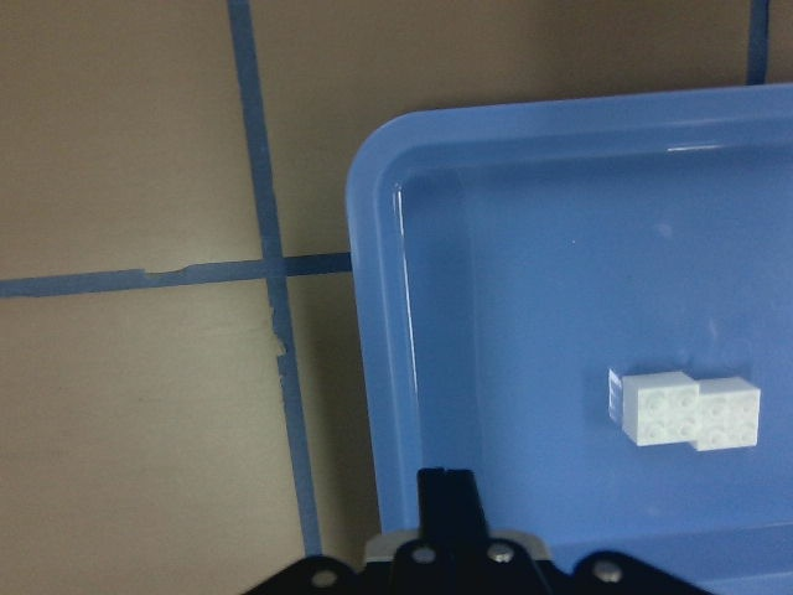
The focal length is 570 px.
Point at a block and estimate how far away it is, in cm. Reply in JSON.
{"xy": [659, 402], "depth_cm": 29.0}
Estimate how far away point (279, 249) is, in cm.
28.7
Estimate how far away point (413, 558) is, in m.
0.11
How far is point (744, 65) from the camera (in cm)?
27.4
